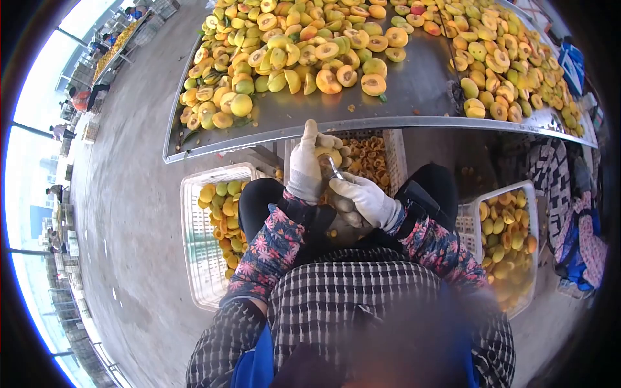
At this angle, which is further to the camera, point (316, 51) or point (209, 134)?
point (209, 134)

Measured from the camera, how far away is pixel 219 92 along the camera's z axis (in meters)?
0.483

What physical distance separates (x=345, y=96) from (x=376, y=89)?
0.289 ft

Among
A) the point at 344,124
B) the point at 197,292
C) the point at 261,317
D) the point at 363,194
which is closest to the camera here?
the point at 261,317

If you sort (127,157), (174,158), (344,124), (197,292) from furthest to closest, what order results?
(127,157), (197,292), (174,158), (344,124)

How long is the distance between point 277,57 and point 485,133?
0.956 m

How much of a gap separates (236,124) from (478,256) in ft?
2.700

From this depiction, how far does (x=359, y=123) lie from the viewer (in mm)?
381

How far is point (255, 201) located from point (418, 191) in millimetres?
327

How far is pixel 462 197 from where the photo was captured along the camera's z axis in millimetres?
682

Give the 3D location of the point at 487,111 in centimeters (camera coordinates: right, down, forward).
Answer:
(48.7, -21.9, 34.6)

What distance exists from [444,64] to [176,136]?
0.872m

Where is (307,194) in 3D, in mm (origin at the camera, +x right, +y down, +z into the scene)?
(-4, 5, 333)

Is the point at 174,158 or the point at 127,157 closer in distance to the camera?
the point at 174,158

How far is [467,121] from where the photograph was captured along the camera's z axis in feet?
1.063

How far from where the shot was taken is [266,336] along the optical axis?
190 millimetres

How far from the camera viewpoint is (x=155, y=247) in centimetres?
103.3

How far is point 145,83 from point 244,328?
233.4cm

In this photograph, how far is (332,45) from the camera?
38.3 centimetres

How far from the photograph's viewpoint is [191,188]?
0.732 m

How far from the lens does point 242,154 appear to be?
3.249ft

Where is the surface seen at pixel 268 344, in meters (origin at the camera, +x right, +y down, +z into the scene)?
(-0.047, 0.176, 0.174)

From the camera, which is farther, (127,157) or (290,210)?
(127,157)
